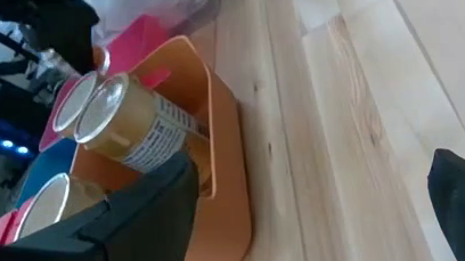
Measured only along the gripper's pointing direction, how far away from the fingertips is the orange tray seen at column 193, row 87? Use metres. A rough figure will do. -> 0.26 metres
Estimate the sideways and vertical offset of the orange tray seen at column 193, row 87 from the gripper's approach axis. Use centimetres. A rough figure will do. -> left by 10 centimetres, down by 5 centimetres
